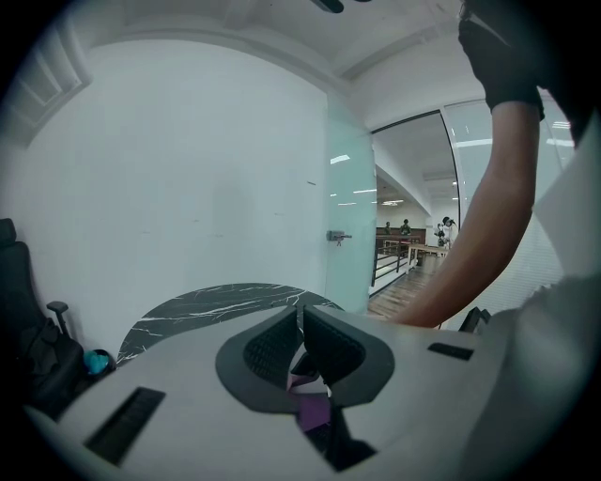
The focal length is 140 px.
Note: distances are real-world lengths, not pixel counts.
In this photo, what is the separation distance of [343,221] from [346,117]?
1.124 metres

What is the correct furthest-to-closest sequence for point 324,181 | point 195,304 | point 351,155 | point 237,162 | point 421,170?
point 421,170 → point 351,155 → point 324,181 → point 237,162 → point 195,304

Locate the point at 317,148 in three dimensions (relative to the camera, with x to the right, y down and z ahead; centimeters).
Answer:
(14.0, -73.0, 103.1)

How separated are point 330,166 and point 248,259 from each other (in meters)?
0.974

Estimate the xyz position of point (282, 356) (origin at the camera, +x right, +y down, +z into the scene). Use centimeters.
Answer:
(-1.3, 8.1, 8.1)

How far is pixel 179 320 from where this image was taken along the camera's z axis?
0.368m

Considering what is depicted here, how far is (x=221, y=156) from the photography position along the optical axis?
2.205ft

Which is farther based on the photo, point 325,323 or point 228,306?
point 228,306

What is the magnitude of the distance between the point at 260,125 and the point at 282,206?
1.867ft

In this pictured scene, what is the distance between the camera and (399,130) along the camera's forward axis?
1.459 meters

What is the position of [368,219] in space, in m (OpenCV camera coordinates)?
(0.762, -0.220, 1.491)

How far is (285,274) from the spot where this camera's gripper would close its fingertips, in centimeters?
87.9

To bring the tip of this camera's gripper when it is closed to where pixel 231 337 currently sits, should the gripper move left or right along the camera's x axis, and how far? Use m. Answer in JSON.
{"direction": "left", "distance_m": 0.045}

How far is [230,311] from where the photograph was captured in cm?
48.9

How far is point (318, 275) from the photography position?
3.701 feet

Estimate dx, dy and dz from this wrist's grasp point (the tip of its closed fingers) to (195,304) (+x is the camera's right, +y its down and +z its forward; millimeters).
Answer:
(-448, 224, 376)

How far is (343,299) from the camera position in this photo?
133.2 centimetres

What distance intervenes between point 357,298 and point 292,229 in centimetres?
114.0

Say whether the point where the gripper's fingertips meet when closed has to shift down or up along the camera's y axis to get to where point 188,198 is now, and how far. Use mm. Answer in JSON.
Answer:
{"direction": "up", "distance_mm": 261}

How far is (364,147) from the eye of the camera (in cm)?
137.6

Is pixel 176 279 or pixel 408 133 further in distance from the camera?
pixel 408 133

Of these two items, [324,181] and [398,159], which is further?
[398,159]

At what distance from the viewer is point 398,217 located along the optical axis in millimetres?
4169

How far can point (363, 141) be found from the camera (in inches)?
53.69

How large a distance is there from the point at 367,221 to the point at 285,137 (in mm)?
1164

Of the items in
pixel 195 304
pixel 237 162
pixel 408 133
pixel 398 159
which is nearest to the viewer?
pixel 195 304

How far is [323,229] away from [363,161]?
3.189 feet
